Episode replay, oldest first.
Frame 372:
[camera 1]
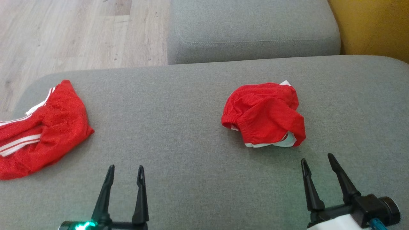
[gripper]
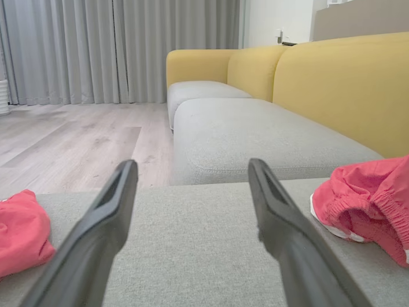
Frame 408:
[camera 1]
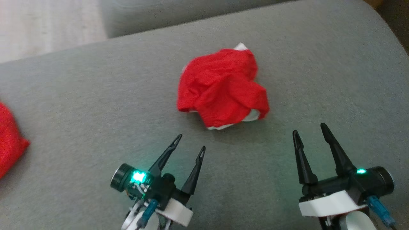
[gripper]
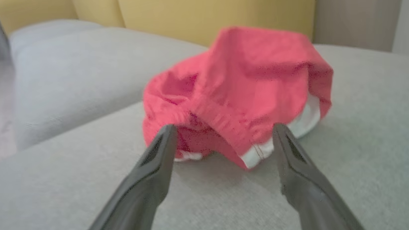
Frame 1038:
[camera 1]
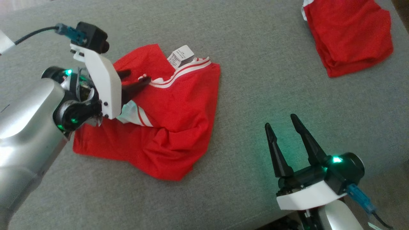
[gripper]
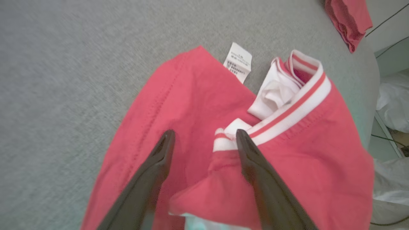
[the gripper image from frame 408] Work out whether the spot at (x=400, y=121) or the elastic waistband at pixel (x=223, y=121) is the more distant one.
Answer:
the spot at (x=400, y=121)
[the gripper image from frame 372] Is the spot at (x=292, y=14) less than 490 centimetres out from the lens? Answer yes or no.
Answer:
yes
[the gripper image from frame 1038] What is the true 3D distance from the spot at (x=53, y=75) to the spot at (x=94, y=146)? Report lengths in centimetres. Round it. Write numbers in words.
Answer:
six centimetres
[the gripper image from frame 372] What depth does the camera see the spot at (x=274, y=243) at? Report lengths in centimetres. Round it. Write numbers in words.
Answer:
eight centimetres
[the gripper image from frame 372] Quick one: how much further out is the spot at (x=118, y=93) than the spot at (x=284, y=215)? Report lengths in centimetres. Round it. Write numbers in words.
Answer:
three hundred fifty-three centimetres
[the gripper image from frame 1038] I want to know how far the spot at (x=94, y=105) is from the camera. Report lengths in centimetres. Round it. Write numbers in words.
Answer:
eleven centimetres
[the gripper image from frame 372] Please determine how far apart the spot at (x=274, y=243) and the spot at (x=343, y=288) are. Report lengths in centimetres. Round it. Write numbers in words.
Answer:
two centimetres
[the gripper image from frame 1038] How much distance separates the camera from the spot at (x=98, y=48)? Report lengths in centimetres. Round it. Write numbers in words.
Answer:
twelve centimetres
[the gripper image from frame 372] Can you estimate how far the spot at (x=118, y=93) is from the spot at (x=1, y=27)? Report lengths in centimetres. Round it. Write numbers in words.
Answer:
one hundred fifty-five centimetres
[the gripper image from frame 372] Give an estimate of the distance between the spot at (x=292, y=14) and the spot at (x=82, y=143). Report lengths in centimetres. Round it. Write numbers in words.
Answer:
one hundred eighty-one centimetres
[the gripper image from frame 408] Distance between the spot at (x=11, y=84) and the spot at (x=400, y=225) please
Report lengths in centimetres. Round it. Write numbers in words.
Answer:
two hundred thirty-nine centimetres
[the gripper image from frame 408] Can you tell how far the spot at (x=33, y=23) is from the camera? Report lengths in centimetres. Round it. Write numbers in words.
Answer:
two hundred twenty-nine centimetres
